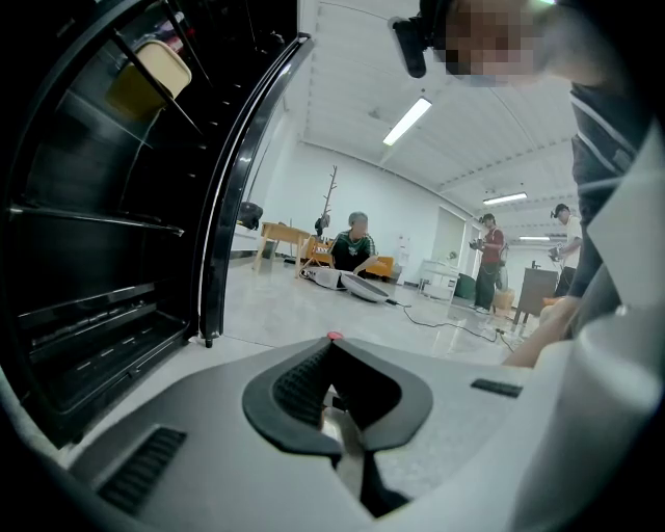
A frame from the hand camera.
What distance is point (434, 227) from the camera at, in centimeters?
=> 404.0 centimeters or so.
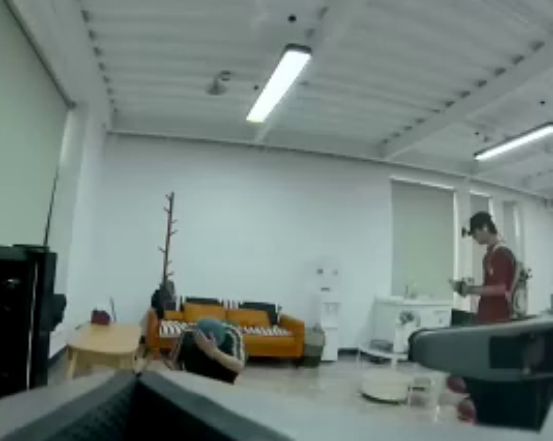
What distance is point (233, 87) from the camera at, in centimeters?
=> 331.2 centimeters or so.
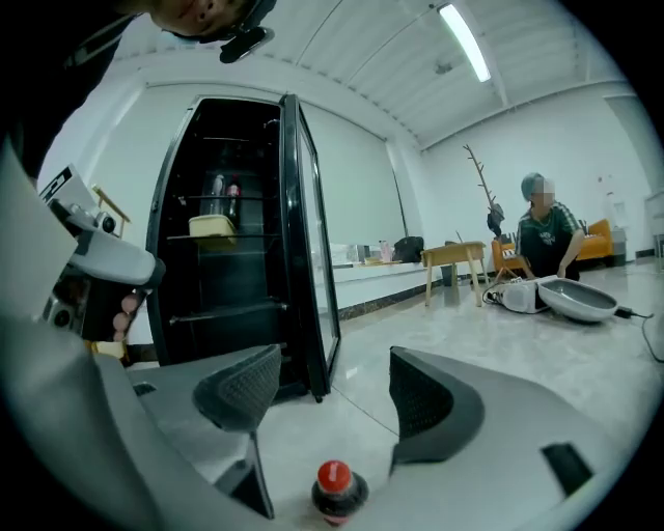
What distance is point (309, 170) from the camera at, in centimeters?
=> 68.3 centimeters or so.
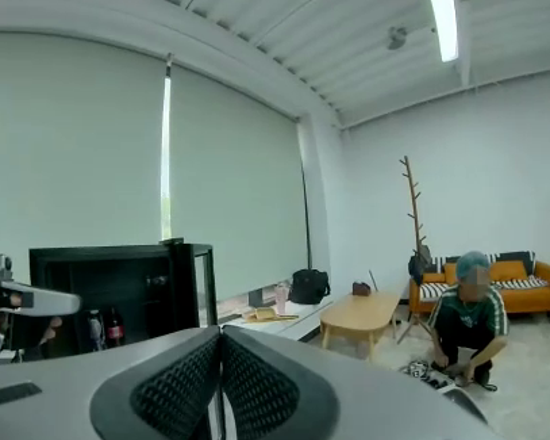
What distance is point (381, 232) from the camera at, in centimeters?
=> 301.9 centimeters or so.
